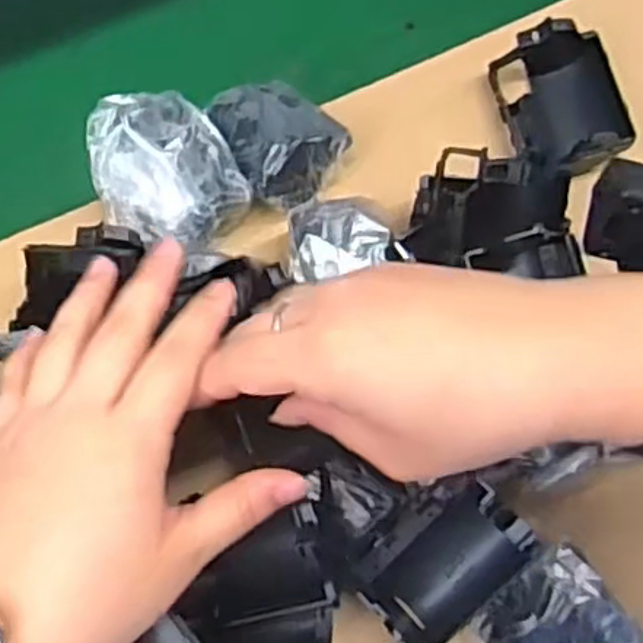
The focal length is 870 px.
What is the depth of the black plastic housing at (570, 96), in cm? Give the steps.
Opposite edges: (533, 26), (588, 171)
Actual size ≈ 7.7 cm
Size in pixels = √((588 - 533)² + (171 - 26)²) = 155 px
Depth = focal length × actual size / size in pixels = 870 × 7.7 / 155 = 43.2 cm
